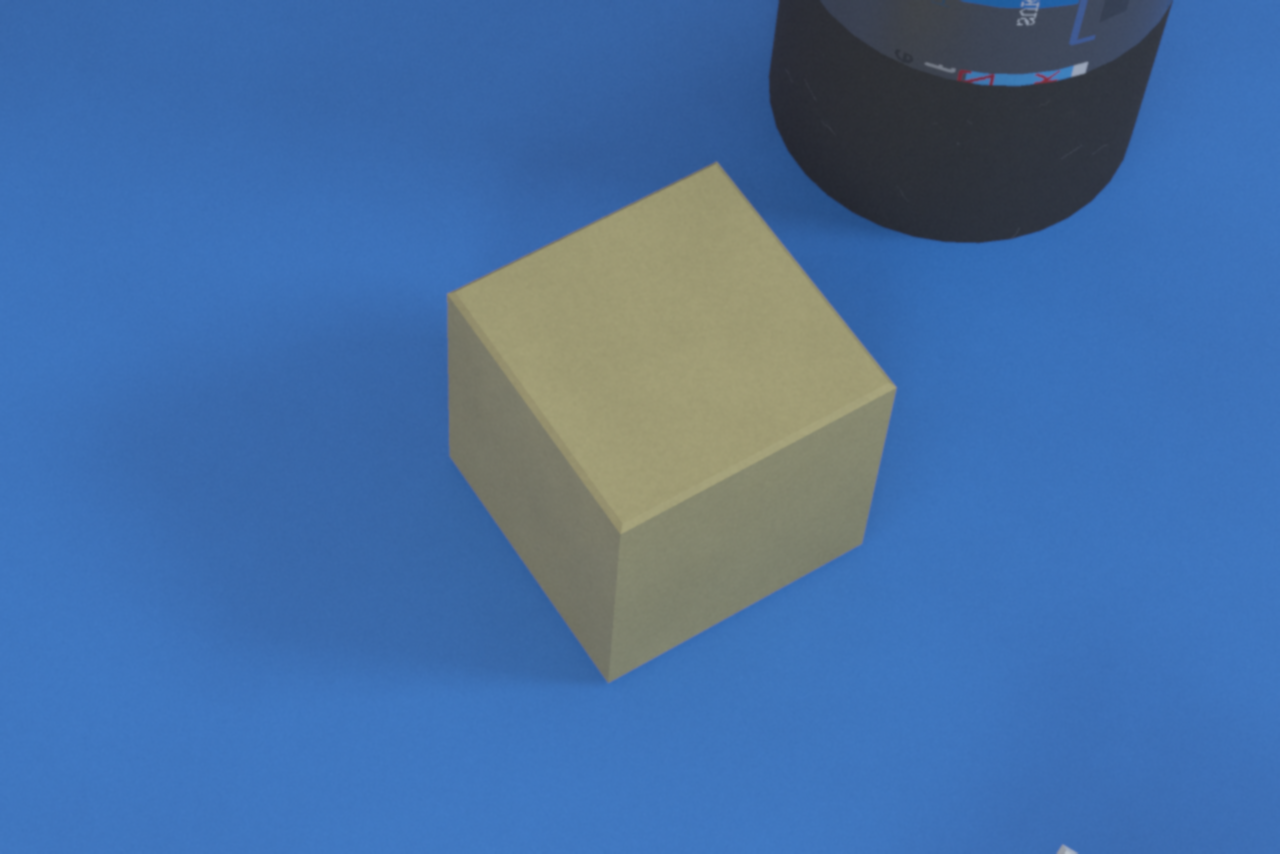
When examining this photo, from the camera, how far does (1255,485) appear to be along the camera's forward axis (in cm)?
45.1

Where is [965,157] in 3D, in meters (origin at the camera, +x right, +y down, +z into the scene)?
(0.049, -0.041, 0.453)

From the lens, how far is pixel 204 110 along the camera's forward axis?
479mm

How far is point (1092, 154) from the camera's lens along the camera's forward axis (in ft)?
1.519

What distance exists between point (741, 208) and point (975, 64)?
0.144ft

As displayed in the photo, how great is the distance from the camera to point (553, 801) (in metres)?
0.418

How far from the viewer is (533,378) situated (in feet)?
1.318

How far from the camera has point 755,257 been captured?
16.30 inches

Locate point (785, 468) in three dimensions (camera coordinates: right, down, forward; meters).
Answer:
(0.020, 0.006, 0.404)

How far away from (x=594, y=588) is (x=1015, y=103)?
3.87 inches

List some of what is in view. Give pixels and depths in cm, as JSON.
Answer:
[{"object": "cube", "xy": [664, 417], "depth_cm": 40.0}]

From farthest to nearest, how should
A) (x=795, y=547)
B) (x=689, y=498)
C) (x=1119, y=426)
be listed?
(x=1119, y=426) > (x=795, y=547) > (x=689, y=498)

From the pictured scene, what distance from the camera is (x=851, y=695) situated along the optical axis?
0.429m

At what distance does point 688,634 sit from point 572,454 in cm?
4.6

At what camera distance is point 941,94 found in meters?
0.442

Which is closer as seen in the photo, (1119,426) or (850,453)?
(850,453)
